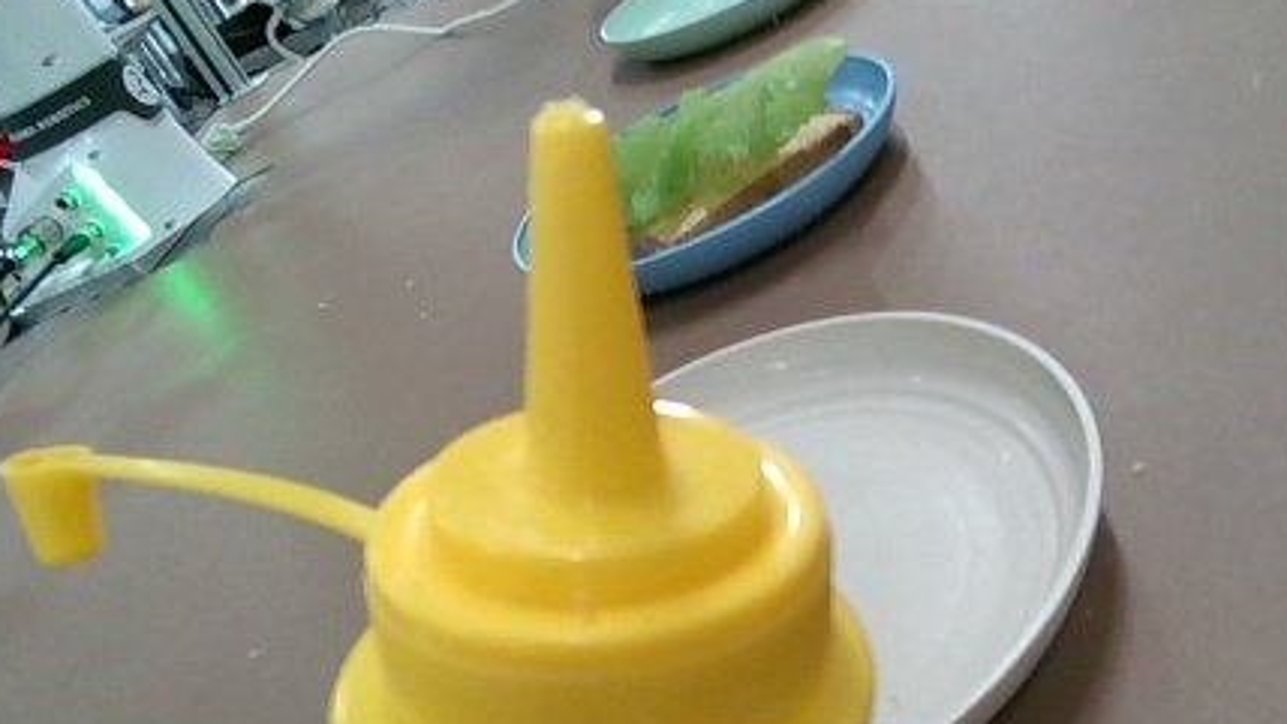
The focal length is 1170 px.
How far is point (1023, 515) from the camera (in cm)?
29.6
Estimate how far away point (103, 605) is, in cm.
50.6
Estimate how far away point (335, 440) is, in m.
0.538
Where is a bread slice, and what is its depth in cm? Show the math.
Position in the image: (822, 136)
Endpoints: (658, 248), (858, 114)
Size in the image = sqrt((858 - 658)**2 + (248 - 114)**2) = 241 px
True size ~ 10.9 cm
Distance from the camera = focal length * true size / size in the image = 1170 * 10.9 / 241 = 52.9 cm
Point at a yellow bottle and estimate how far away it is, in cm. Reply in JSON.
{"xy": [602, 707], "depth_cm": 8.4}
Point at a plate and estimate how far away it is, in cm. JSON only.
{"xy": [948, 443], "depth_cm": 33.1}
